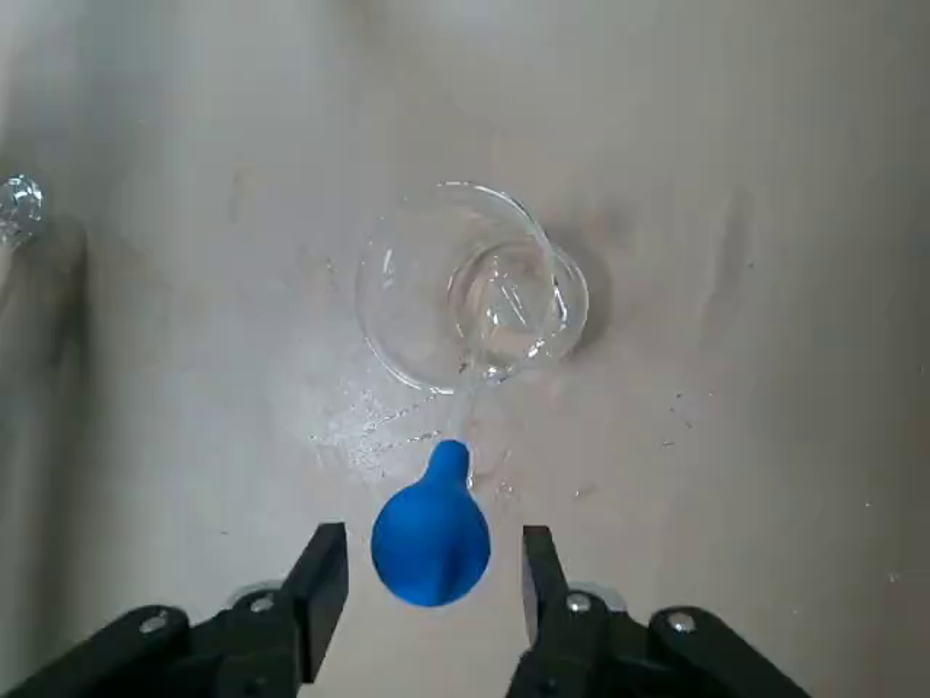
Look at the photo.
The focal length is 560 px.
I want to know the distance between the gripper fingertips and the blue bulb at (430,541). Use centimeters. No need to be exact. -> 1
